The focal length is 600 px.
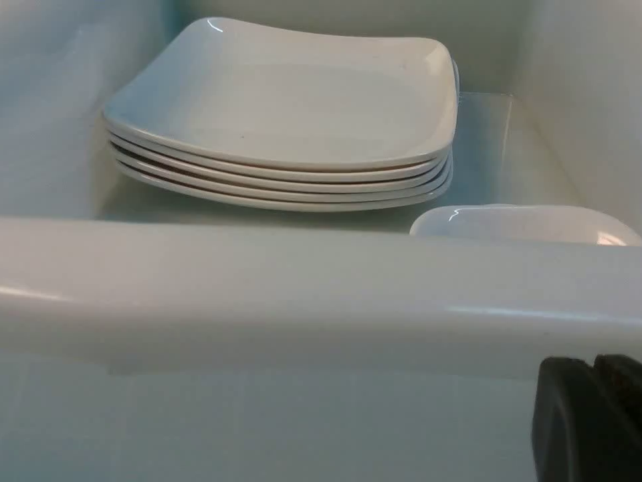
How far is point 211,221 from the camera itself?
401 mm

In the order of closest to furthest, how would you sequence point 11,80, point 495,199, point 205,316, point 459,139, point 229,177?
1. point 205,316
2. point 11,80
3. point 229,177
4. point 495,199
5. point 459,139

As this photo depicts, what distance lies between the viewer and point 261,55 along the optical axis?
1.721 ft

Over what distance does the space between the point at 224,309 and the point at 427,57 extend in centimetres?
43.7

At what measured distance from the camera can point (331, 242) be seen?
0.136 meters

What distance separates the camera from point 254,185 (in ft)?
1.239

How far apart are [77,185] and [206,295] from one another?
0.284 metres

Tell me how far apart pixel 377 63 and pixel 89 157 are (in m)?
0.256

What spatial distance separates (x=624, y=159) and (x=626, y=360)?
32.3 centimetres

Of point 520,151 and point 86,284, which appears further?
point 520,151

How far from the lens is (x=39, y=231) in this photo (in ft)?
0.448

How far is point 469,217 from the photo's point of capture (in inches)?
12.21

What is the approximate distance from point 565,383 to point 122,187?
372 mm

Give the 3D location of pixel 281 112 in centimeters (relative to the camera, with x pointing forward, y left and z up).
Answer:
(44.5, 2.8, 9.4)

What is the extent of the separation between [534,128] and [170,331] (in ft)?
1.605

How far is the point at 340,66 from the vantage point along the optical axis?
522mm

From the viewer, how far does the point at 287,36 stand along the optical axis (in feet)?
1.810

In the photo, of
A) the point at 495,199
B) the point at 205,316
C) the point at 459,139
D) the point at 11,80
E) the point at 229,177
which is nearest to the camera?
the point at 205,316

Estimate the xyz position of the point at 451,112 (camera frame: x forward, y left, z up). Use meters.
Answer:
(0.413, -0.090, 0.089)

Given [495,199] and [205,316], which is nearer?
[205,316]

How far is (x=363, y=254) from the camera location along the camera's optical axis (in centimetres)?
13.4

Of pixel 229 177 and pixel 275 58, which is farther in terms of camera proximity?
pixel 275 58

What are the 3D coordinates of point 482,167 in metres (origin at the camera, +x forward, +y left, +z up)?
(0.481, -0.130, 0.060)
